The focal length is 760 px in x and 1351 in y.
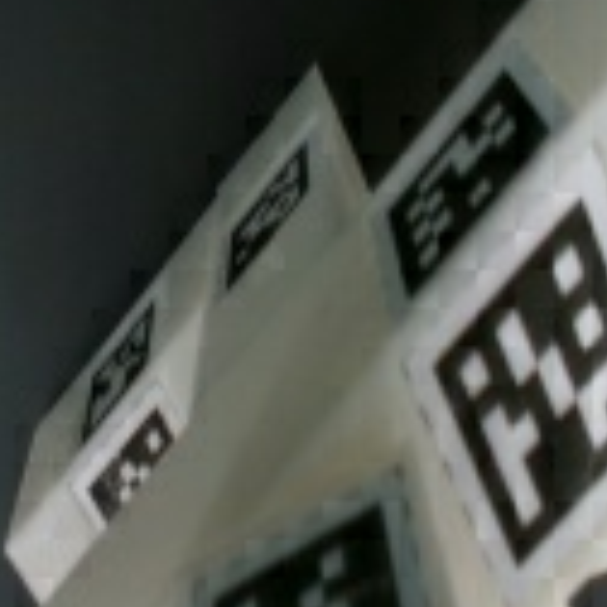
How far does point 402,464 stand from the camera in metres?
0.090

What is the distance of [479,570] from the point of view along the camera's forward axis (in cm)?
9.7

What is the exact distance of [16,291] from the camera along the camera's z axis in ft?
0.623

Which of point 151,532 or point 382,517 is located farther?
point 151,532

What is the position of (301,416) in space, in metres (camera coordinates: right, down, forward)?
(0.000, 0.008, 0.098)

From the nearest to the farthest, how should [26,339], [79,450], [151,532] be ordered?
[151,532] < [79,450] < [26,339]

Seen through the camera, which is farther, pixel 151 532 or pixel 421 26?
pixel 421 26

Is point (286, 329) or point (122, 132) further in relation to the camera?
point (122, 132)

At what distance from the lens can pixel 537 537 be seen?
0.096 meters

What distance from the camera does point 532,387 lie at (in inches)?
3.66

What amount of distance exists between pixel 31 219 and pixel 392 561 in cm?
13.3

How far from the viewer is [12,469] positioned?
0.656ft

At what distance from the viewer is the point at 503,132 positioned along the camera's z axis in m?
0.100

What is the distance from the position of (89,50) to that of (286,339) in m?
0.091

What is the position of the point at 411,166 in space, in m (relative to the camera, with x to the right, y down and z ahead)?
(0.016, -0.011, 0.112)

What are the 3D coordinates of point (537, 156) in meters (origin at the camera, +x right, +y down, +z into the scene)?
(0.028, -0.010, 0.091)

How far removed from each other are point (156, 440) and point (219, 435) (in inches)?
2.34

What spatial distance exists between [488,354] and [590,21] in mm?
29

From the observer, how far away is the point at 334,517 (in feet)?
0.288

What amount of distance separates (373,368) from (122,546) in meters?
0.044

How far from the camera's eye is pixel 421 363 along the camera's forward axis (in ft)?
0.300

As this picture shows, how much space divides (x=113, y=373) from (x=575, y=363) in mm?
115

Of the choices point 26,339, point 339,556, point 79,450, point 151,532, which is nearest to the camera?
point 339,556
